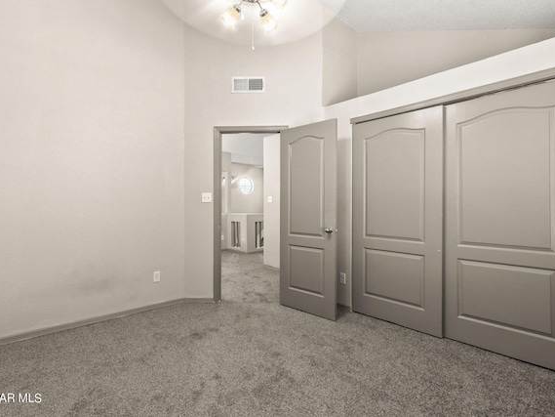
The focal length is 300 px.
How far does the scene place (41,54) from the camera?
256 cm

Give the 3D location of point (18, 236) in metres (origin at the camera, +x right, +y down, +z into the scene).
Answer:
(-2.12, 0.23, 2.48)

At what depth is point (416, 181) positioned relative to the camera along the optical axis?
2594mm

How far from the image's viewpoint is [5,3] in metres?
2.41

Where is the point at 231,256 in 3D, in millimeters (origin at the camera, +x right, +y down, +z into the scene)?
(-980, 1028, 6383)

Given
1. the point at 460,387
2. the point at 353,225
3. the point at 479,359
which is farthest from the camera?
the point at 353,225

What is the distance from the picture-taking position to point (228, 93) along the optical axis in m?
3.39

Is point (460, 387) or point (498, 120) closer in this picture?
point (460, 387)

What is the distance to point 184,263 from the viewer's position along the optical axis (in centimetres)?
345

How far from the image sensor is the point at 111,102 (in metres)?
2.94

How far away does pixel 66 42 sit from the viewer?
106 inches

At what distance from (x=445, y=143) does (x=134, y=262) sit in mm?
3171

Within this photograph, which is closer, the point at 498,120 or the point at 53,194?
the point at 498,120

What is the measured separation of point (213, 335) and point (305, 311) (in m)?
1.01

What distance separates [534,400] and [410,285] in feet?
3.65

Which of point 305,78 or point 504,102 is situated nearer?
point 504,102

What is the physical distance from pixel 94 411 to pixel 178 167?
2.36m

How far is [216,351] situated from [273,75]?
285cm

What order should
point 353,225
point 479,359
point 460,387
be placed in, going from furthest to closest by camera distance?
1. point 353,225
2. point 479,359
3. point 460,387

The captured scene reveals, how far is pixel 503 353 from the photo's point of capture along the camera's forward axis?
213 cm

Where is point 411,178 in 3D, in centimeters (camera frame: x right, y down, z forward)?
(121, -27, 262)

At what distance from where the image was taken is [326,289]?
2.91 meters

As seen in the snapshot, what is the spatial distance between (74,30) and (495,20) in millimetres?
3849
